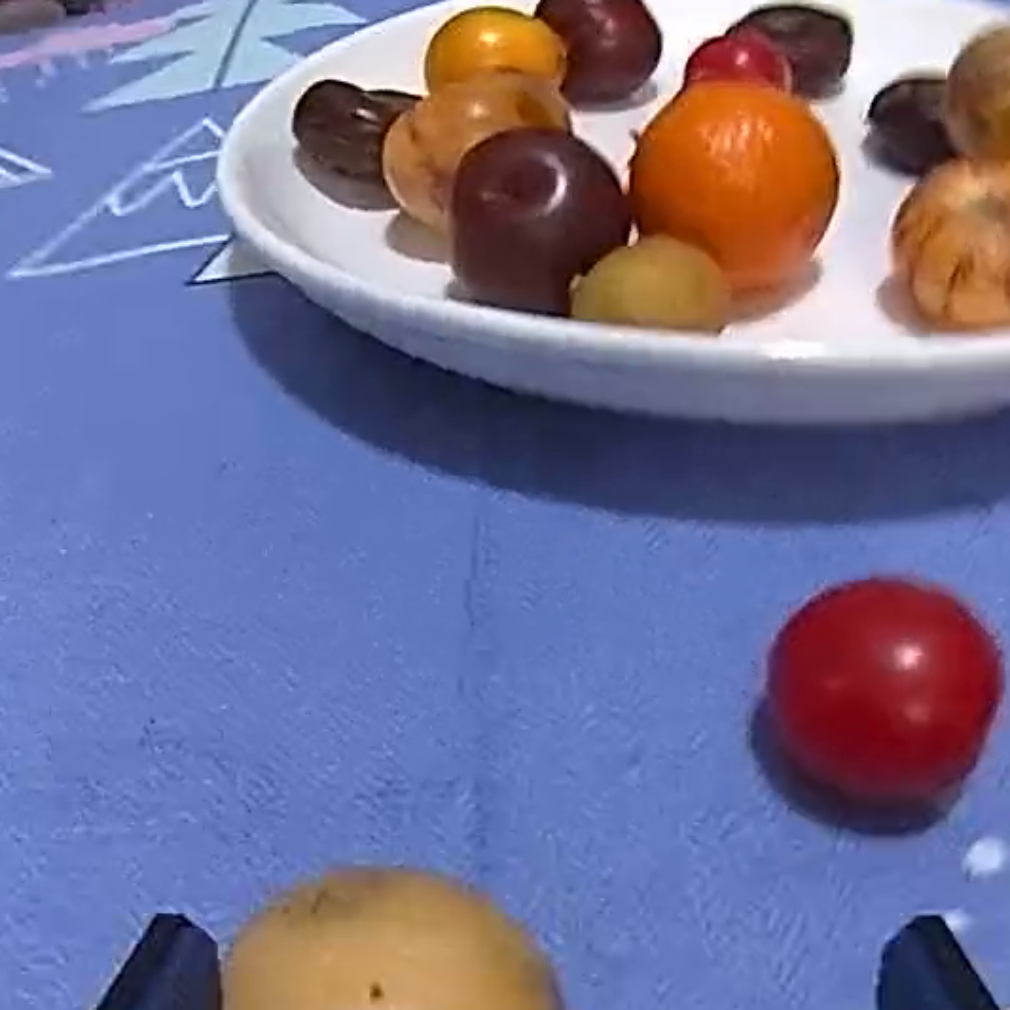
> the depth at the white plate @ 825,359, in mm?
174 millimeters
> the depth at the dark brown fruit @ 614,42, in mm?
308 millimeters
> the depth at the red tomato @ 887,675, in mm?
148 millimeters
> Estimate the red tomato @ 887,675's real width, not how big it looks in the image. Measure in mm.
32 millimeters
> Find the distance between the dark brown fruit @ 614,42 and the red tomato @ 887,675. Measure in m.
0.241 meters
